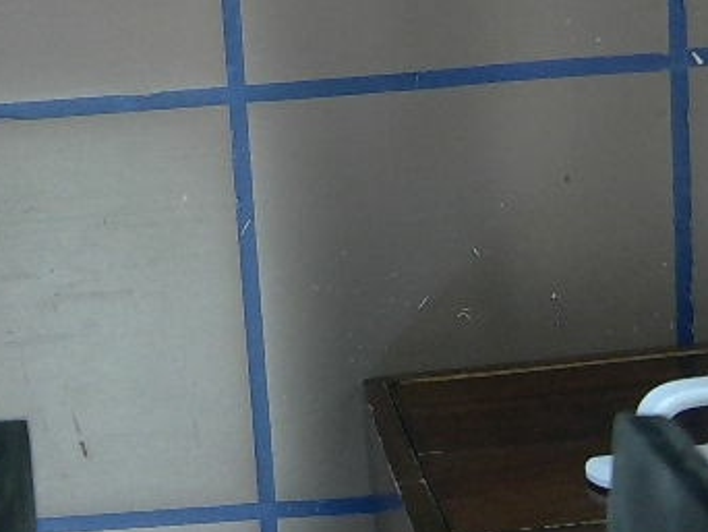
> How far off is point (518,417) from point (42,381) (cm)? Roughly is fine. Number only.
26
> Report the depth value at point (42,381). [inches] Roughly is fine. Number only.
21
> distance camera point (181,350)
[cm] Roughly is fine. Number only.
54
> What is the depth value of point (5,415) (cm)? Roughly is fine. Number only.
54
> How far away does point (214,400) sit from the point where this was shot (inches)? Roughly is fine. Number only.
21
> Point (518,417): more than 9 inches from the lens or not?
yep
